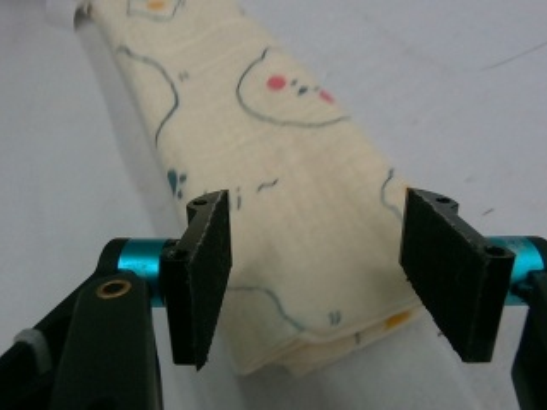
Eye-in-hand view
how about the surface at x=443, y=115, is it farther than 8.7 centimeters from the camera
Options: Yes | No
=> Yes
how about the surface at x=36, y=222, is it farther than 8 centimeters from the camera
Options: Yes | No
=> Yes
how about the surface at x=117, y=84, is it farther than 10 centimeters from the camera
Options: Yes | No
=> Yes
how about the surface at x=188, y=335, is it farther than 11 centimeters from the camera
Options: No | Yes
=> No
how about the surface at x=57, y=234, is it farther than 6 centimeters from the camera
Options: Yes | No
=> Yes
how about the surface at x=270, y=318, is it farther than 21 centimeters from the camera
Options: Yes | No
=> No
